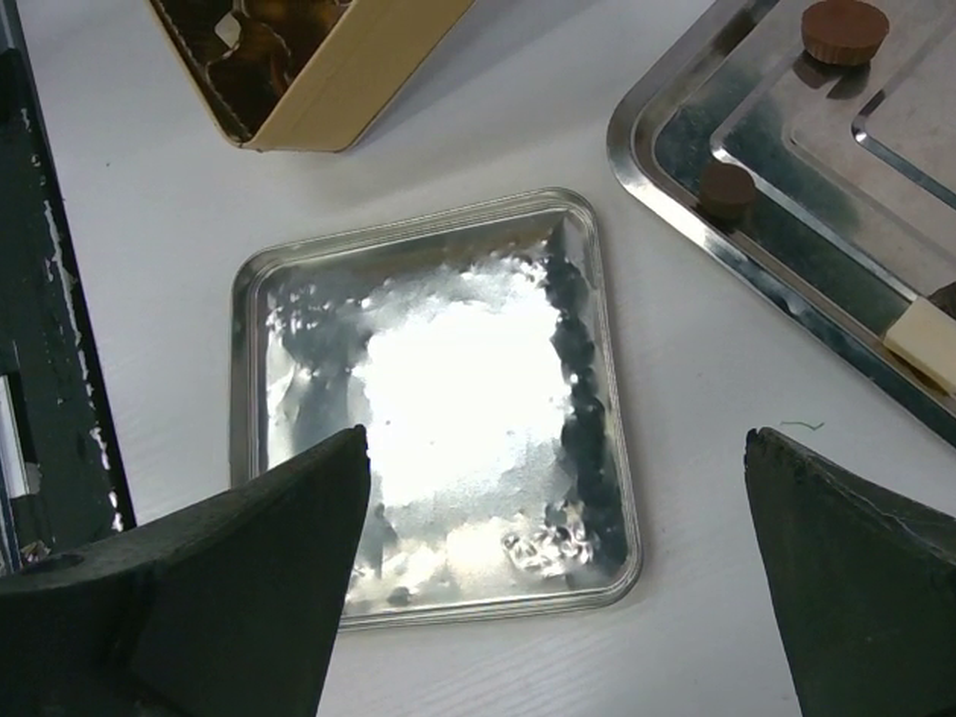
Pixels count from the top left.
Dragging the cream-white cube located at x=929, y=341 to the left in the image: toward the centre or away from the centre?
toward the centre

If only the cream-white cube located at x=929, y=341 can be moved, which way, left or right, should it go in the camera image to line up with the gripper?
left

